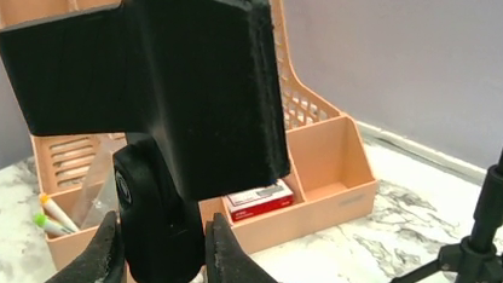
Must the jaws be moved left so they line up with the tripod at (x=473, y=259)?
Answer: no
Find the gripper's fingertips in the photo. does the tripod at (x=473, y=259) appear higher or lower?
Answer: lower
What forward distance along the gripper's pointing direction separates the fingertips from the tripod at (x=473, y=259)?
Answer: approximately 3.0 inches
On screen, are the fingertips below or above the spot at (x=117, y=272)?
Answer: above
